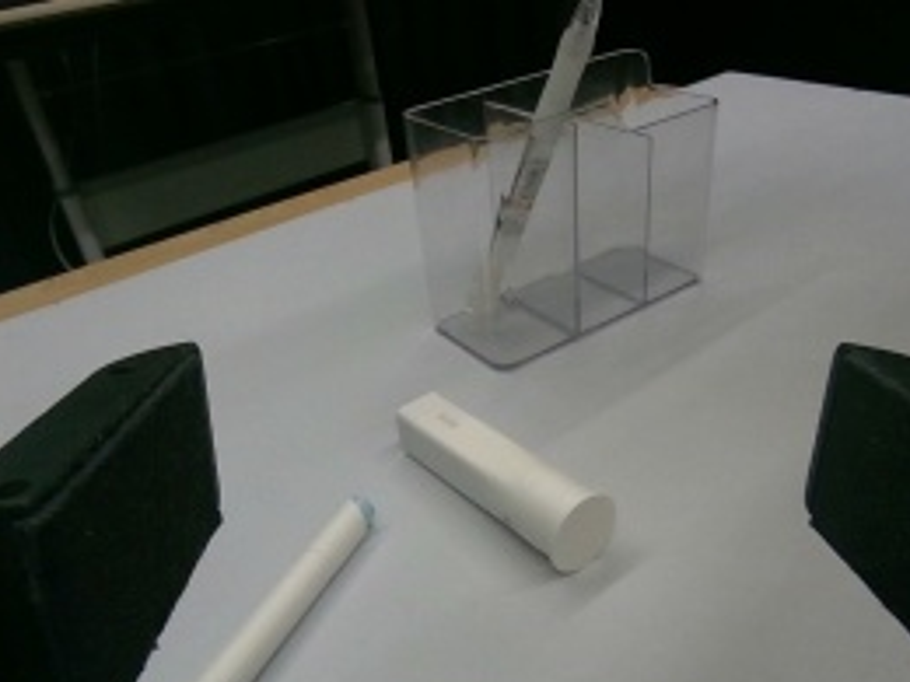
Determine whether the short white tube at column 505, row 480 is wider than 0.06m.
No
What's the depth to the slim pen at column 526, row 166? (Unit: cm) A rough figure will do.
Approx. 29cm
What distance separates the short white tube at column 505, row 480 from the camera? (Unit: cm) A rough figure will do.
Approx. 25cm
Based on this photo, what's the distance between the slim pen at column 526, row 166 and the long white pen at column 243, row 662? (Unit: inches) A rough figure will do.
Approx. 8in
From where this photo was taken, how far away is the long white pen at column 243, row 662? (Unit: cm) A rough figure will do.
Approx. 21cm
